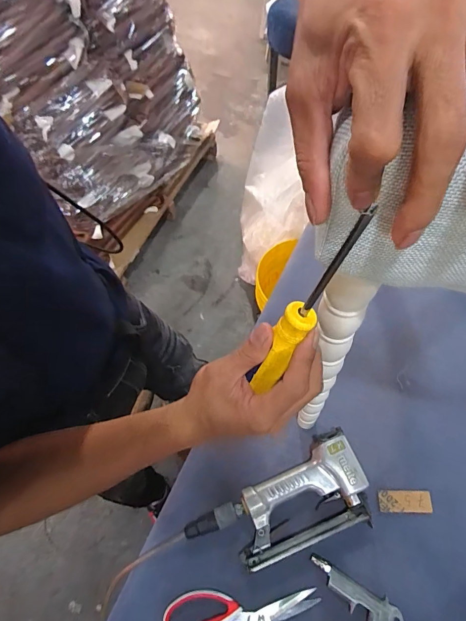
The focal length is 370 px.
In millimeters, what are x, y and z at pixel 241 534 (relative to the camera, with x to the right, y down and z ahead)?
(11, 319, 484)

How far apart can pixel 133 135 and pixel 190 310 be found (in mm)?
728

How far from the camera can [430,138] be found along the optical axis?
15.2 cm

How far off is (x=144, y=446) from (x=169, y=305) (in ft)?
4.429

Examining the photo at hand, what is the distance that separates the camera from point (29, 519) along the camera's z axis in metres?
0.338

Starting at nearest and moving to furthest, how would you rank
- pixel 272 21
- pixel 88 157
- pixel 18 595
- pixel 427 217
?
pixel 427 217 → pixel 18 595 → pixel 88 157 → pixel 272 21

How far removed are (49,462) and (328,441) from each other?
34.5 cm

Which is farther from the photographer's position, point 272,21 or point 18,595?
point 272,21

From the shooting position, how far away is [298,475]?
1.599 ft

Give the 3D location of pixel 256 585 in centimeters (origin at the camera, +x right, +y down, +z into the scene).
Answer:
(2.9, 35.6, 43.0)

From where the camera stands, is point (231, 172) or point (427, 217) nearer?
point (427, 217)

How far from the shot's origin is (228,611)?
1.363ft

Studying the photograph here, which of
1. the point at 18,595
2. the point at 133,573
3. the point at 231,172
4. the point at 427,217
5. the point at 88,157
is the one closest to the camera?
the point at 427,217

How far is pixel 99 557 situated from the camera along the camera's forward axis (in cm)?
106.6

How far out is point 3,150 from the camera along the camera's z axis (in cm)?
24.3

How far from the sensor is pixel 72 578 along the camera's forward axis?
1.055m

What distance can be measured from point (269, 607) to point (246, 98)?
9.147 ft

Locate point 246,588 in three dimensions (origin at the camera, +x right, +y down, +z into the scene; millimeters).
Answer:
(16, 359, 430)

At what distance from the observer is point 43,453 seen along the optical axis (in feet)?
1.136

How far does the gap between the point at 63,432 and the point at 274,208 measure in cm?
115.6

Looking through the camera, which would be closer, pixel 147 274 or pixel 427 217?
pixel 427 217

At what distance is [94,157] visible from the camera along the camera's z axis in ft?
4.993

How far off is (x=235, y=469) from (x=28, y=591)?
97.6 cm
